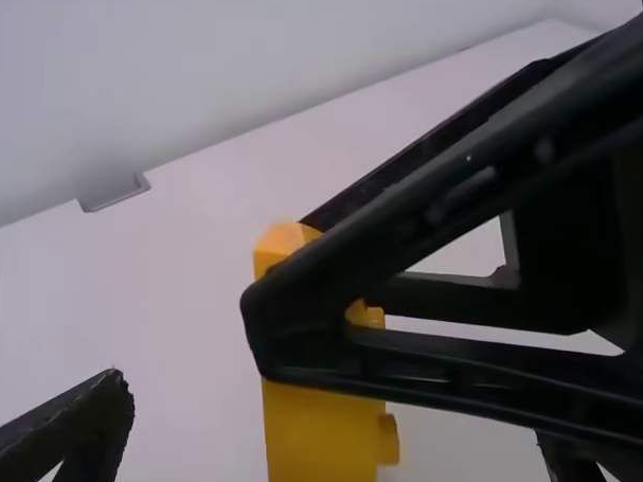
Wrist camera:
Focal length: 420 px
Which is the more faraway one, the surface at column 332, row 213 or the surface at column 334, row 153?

Of the surface at column 332, row 213 and the surface at column 334, row 153, the more remote from the camera is the surface at column 334, row 153.

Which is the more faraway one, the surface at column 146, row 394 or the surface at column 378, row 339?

Of the surface at column 146, row 394 and the surface at column 378, row 339, the more remote from the camera is the surface at column 146, row 394.

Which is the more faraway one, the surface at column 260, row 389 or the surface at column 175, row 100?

Of the surface at column 260, row 389 and the surface at column 175, row 100, the more remote from the camera is the surface at column 175, row 100.

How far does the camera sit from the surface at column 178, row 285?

Seen from the camera, the surface at column 178, row 285 lies at a depth of 33.3cm.

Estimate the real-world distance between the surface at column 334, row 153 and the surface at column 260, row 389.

distance from the surface at column 334, row 153 to the surface at column 260, row 389 is roughly 27.3cm

